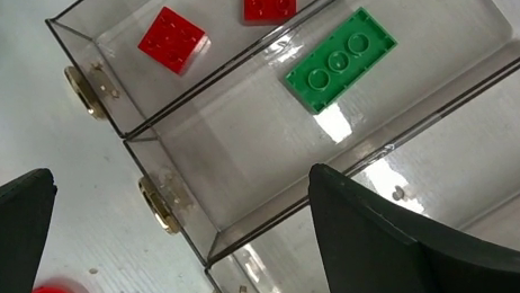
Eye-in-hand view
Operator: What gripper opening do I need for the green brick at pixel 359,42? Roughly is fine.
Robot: 1 inch
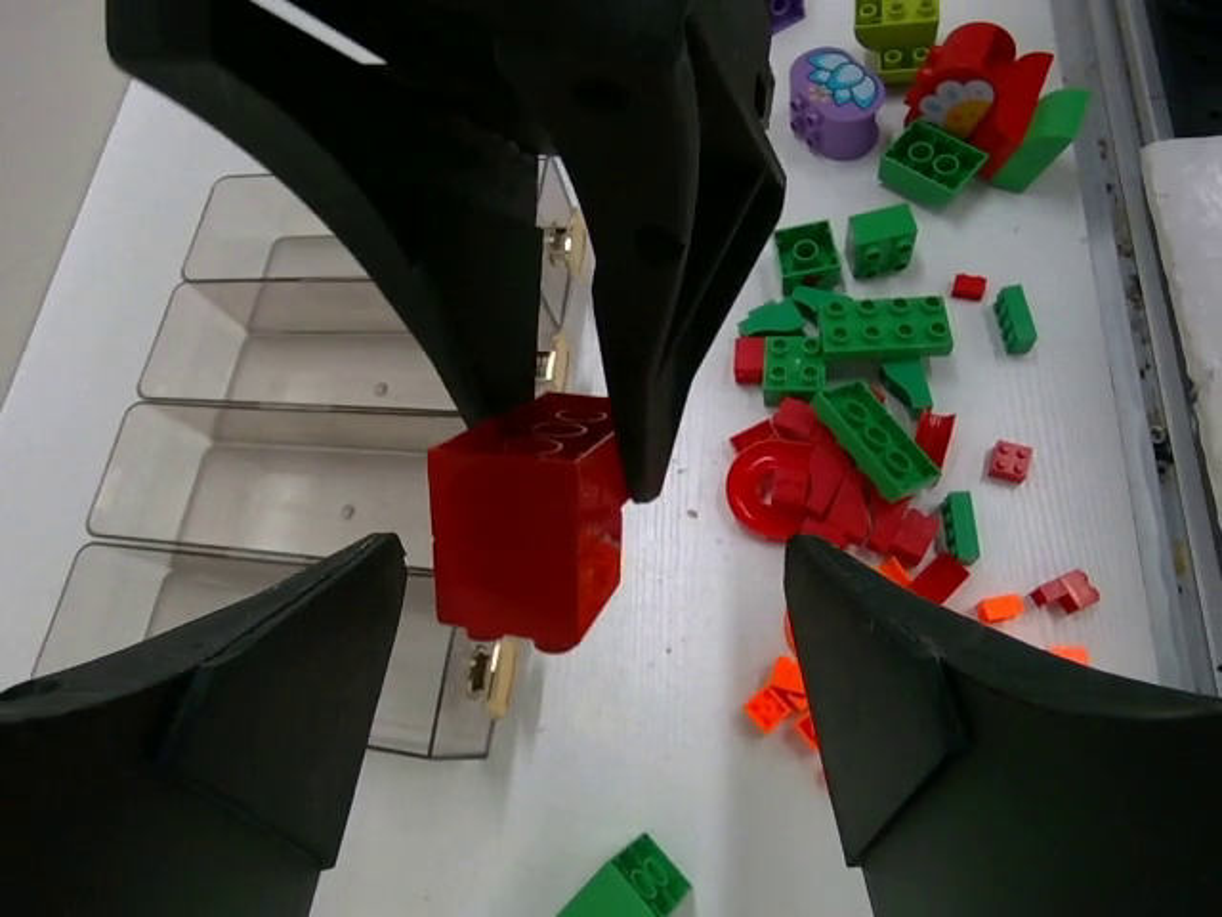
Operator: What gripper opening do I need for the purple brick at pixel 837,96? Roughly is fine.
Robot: 2 inches
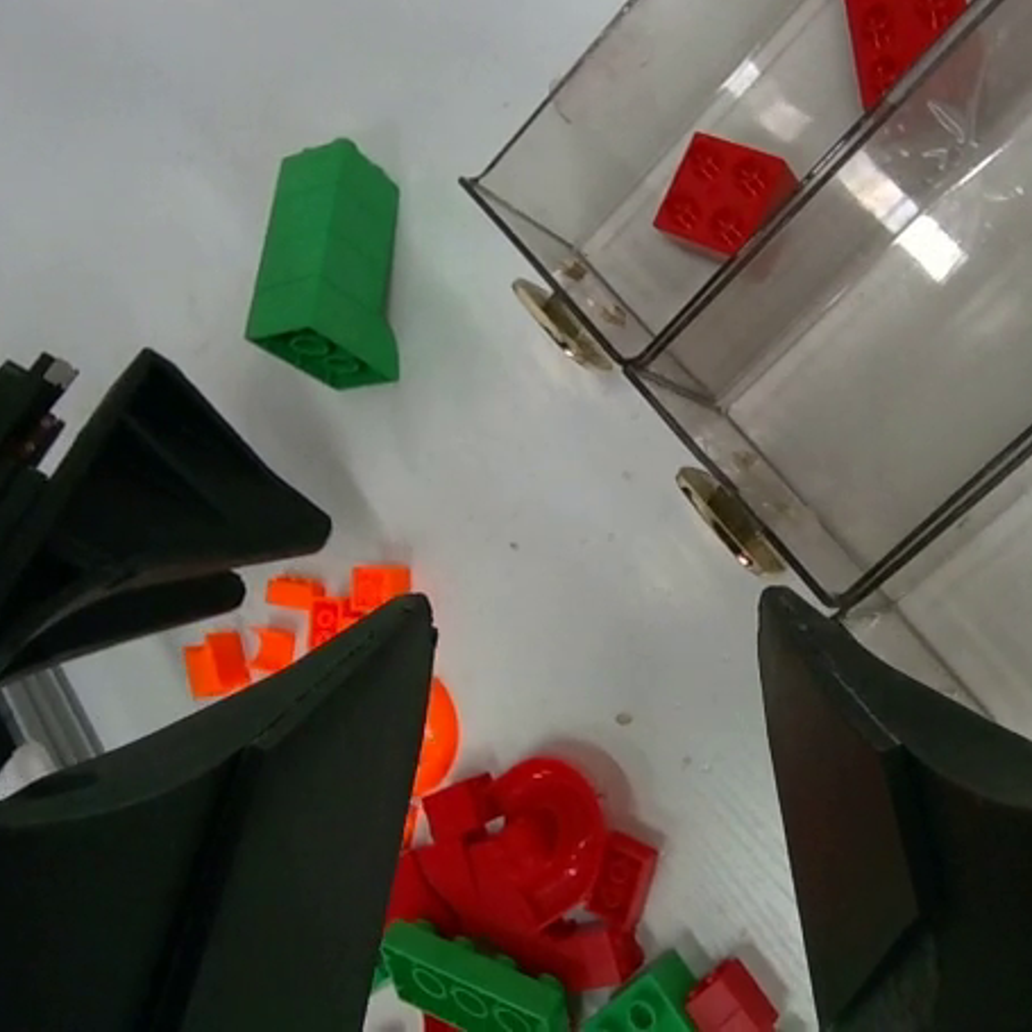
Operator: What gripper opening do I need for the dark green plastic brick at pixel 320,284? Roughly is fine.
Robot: 2 inches
